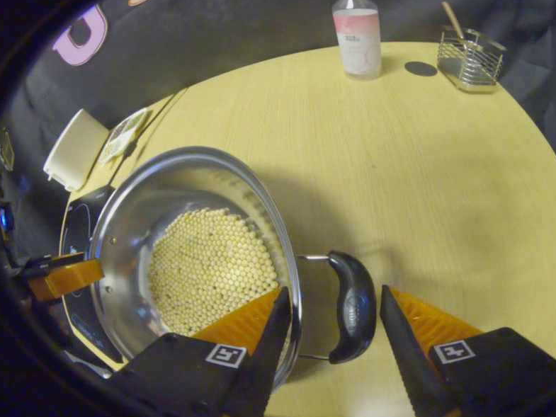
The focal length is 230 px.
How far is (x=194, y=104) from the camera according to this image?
0.41 metres

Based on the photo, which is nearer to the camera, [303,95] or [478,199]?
[478,199]

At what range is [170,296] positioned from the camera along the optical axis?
0.23 metres

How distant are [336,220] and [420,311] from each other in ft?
0.42

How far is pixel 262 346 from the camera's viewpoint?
86 millimetres

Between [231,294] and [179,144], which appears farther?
[179,144]

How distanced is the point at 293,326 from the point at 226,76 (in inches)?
20.78

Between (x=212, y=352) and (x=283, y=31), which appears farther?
(x=283, y=31)

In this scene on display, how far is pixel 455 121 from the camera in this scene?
0.659 ft

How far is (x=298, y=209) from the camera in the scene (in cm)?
22.6

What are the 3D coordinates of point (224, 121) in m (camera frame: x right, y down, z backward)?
(-0.092, -0.155, -0.336)

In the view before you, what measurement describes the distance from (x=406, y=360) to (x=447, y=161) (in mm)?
223

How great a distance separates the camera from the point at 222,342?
8.8 cm

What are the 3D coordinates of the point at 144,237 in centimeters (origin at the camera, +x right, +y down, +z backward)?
(-18.2, 4.4, -26.6)

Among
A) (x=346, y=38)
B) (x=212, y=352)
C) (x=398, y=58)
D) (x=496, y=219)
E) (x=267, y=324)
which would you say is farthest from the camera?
(x=398, y=58)

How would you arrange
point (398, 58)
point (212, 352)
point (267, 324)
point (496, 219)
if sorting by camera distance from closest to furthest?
point (212, 352) < point (267, 324) < point (496, 219) < point (398, 58)

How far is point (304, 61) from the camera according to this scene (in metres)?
0.36

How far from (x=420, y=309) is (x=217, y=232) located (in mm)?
204

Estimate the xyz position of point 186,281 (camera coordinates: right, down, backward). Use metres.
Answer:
(-0.109, 0.092, -0.234)

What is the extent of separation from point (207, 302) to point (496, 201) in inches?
12.85

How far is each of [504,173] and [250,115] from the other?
357 mm

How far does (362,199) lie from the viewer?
8.16 inches

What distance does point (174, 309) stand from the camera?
8.88 inches
